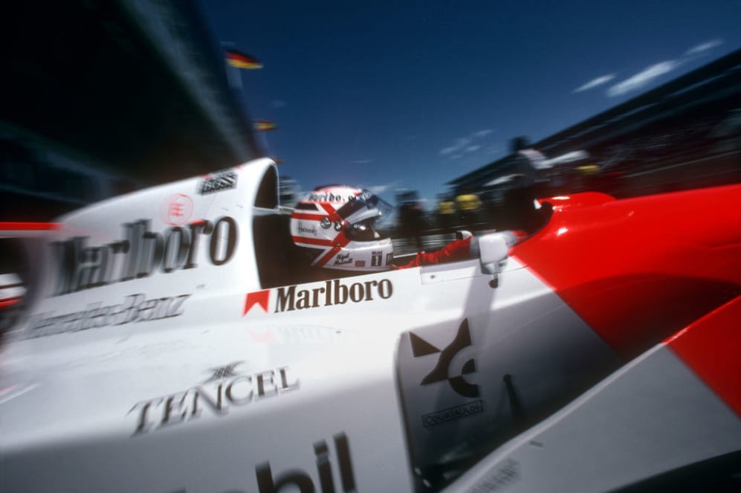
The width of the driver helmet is 24.5 centimeters.
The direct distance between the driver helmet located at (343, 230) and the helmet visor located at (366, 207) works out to 10.3 centimeters.
